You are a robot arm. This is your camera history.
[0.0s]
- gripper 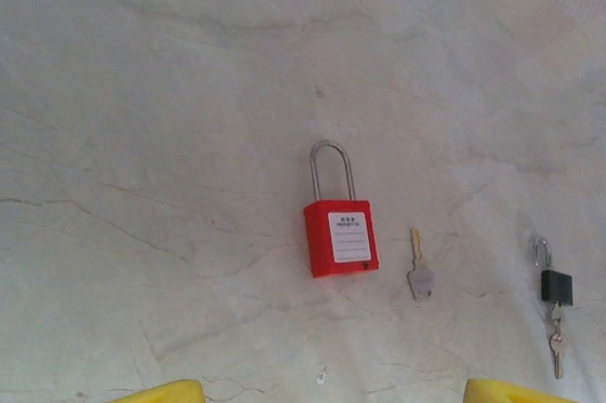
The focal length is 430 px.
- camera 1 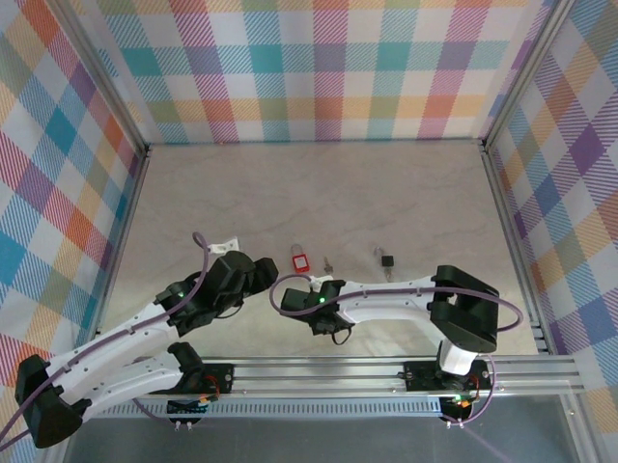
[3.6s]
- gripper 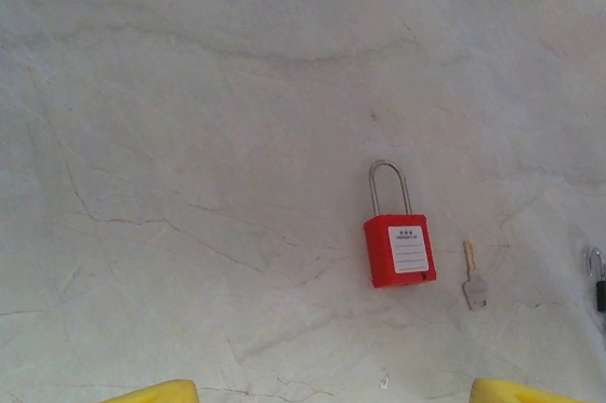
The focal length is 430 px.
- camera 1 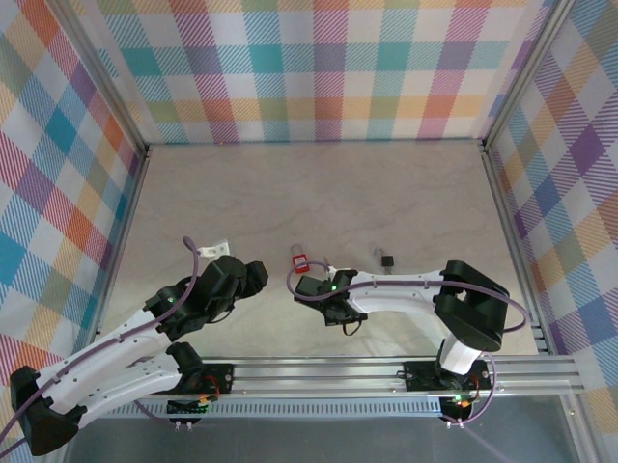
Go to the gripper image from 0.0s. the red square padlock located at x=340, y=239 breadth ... 4cm
